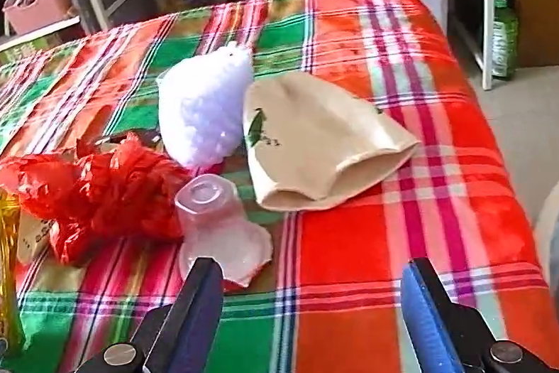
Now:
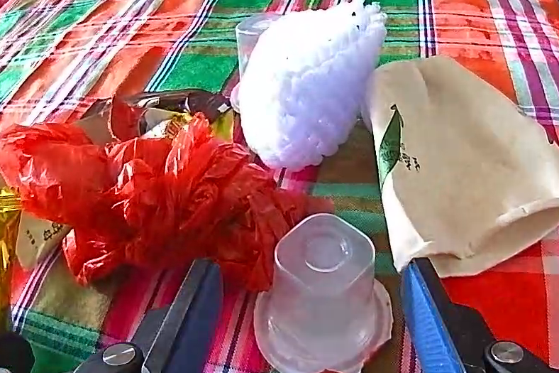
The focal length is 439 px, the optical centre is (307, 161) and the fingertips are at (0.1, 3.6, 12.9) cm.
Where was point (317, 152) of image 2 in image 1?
[218, 153]
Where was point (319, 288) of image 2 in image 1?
[200, 212]
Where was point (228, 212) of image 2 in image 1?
[152, 187]
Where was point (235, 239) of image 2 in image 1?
[158, 204]
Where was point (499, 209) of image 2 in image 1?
[337, 162]
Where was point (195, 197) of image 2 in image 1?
[129, 178]
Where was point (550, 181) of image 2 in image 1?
[381, 139]
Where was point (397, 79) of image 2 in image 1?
[261, 91]
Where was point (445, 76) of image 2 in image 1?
[297, 82]
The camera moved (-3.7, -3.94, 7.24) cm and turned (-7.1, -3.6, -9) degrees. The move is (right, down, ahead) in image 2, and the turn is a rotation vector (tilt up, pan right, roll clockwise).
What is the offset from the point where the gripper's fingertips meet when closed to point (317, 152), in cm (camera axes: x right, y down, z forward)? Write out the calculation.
In image 1: (218, 153)
Lens distortion: small
Corrected for the turn = (218, 153) rotated by (7.1, 3.6, 9) degrees = (252, 87)
Parallax in x = 252 - 317 = -65 px
Pixels from centre = 252 - 307 = -55 px
Depth = (focal length * move right - pixels from centre * move ahead) / parallax = (439 * (-3.7) - (-55) * 7.24) / (-65) = (-1624.3 - (-398.2)) / (-65) = -1226.1 / (-65) = 18.9 cm
Right of the camera = (x - centre x) * depth / focal length = (317 - 307) * 18.9 / 439 = 0.4 cm
Down from the camera = (y - centre y) * depth / focal length = (152 - 161) * 18.9 / 439 = -0.4 cm
From the fingertips = (right, down, depth) - fingertips = (0.4, -0.4, 18.9) - (0.1, 3.6, 12.9) = (0.3, -4.0, 6.0) cm
Is that point where the fingertips would close? no
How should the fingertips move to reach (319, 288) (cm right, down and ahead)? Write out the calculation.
In image 1: (200, 212)
Lens distortion: small
Corrected for the turn = (200, 212) rotated by (7.1, 3.6, 9) degrees = (227, 142)
Parallax in y = 142 - 288 = -146 px
Pixels from centre = 142 - 161 = -19 px
Depth = (focal length * move down - pixels from centre * move ahead) / parallax = (439 * (-3.94) - (-19) * 7.24) / (-146) = (-1729.66 - (-137.56)) / (-146) = -1592.1 / (-146) = 10.9 cm
Right of the camera = (x - centre x) * depth / focal length = (319 - 307) * 10.9 / 439 = 0.3 cm
Down from the camera = (y - centre y) * depth / focal length = (288 - 161) * 10.9 / 439 = 3.2 cm
From the fingertips = (right, down, depth) - fingertips = (0.3, 3.2, 10.9) - (0.1, 3.6, 12.9) = (0.2, -0.4, -2.0) cm
Is that point where the fingertips would close? yes
